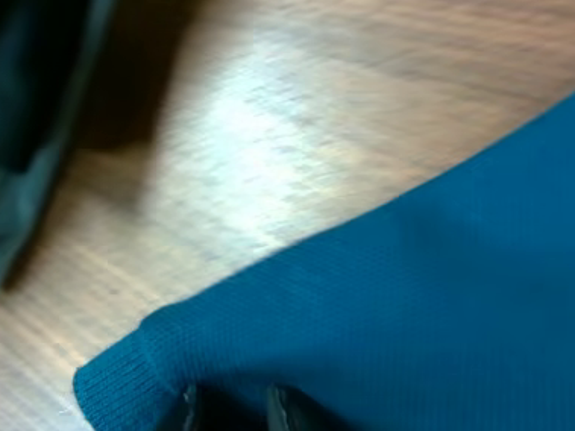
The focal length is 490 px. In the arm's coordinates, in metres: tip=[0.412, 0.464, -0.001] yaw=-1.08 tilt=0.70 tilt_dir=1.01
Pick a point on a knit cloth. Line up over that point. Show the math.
Knit cloth: pixel (501, 319)
Where the gripper would land: (251, 405)
Offset right in the picture ≈ 0.045 m
Offset up in the picture ≈ 0.017 m
Picture right, in the arm's axes = (cos(yaw), sin(yaw)) = (cos(-1.08), sin(-1.08)) = (0.471, -0.882)
Picture up, in the arm's axes = (-sin(yaw), cos(yaw)) = (0.882, 0.471)
Move = offset right × picture right + offset up × picture up = 0.045 × (0.471, -0.882) + 0.017 × (0.882, 0.471) = (0.036, -0.032) m
Goal = tip + move = (0.412, 0.464) + (0.036, -0.032) = (0.448, 0.432) m
Distance to move = √(0.036² + (-0.032)²) = 0.048 m
Lined up before the move (within 0.02 m)? 0.048 ≥ 0.02, so no
